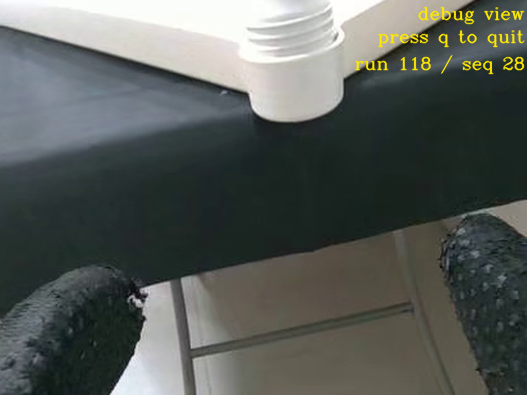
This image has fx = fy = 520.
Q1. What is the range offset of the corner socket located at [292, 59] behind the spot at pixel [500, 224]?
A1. 15.4 centimeters

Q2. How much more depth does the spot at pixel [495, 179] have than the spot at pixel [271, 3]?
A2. 6.0 centimeters

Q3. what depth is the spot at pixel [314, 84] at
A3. 25.5 centimeters

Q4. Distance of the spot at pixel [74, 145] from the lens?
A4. 27.7 centimeters

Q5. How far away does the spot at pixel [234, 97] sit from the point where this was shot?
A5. 29.5 centimeters

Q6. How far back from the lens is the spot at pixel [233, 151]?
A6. 27.1 centimeters

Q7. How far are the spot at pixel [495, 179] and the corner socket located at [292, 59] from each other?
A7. 13.8 centimeters

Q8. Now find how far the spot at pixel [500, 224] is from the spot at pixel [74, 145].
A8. 23.5 centimeters

